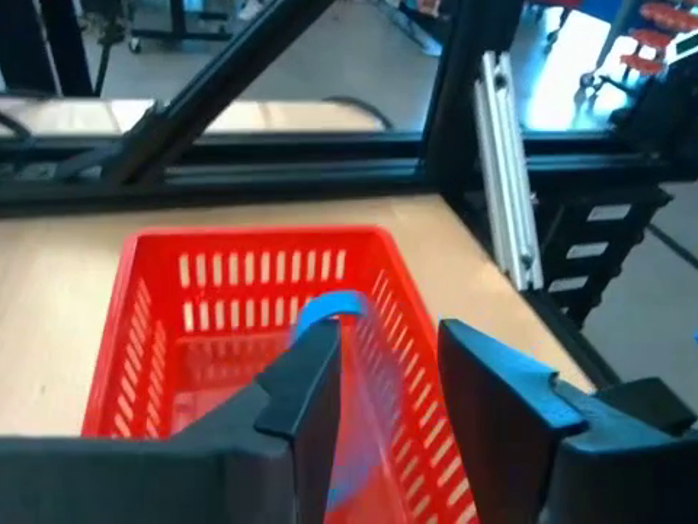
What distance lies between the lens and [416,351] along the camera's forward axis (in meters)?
0.176

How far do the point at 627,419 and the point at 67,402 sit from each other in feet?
0.668

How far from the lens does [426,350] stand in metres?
0.169

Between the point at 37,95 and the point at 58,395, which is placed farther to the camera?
the point at 37,95

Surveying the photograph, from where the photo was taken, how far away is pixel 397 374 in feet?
0.624

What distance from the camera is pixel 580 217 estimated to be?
1.346 feet

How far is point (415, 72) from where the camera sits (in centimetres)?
300.2

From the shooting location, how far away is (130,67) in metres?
2.571

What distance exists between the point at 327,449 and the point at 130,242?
0.139 metres

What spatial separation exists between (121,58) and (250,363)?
2.986m

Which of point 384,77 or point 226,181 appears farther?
point 384,77

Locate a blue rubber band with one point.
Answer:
[333,312]

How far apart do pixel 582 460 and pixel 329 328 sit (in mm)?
56

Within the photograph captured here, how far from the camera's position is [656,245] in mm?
1788

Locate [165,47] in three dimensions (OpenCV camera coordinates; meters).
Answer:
(-1.141, -1.329, 2.908)

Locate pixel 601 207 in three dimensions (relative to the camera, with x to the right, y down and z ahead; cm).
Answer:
(21.9, -4.8, 40.9)

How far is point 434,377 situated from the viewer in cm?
16.4

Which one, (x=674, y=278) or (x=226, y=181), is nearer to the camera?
(x=226, y=181)
